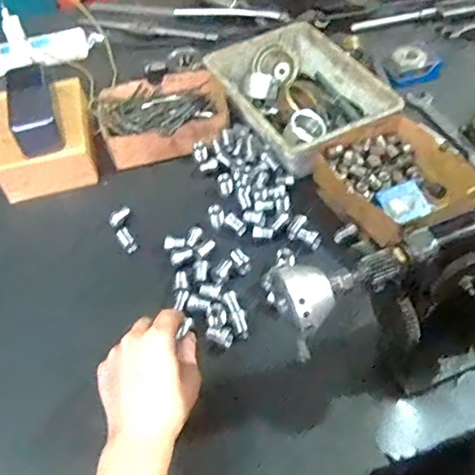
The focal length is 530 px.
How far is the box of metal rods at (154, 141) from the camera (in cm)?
74.5
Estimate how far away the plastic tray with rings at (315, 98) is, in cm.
73.1
